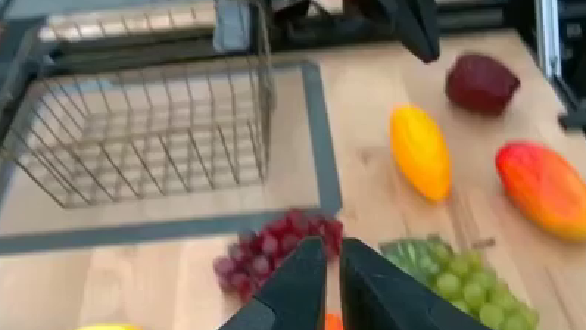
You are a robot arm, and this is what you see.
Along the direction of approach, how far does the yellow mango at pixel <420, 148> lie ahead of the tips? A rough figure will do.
approximately 38 cm

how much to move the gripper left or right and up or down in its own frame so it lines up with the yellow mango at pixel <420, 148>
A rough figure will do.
13 cm to the right, 8 cm down

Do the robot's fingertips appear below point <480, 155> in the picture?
yes

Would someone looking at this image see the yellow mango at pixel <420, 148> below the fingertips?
no

